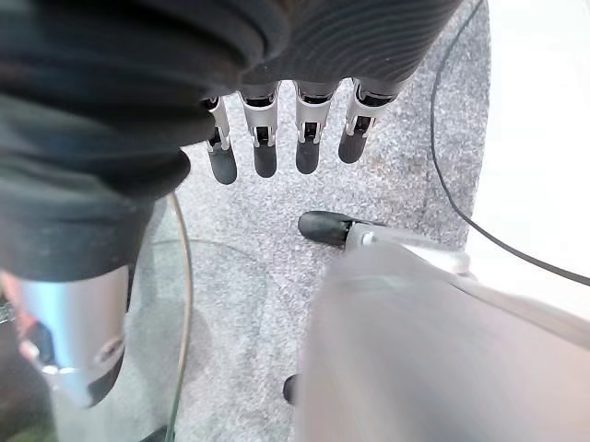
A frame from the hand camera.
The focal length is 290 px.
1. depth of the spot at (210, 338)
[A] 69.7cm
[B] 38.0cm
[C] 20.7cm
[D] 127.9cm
[A]
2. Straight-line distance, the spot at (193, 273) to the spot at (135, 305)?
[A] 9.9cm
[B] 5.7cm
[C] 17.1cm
[C]
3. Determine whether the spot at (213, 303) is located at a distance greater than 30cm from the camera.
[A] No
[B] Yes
[B]
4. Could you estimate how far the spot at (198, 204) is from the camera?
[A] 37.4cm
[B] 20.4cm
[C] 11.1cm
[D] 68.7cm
[D]
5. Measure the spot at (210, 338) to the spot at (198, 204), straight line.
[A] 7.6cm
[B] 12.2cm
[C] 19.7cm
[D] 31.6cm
[D]
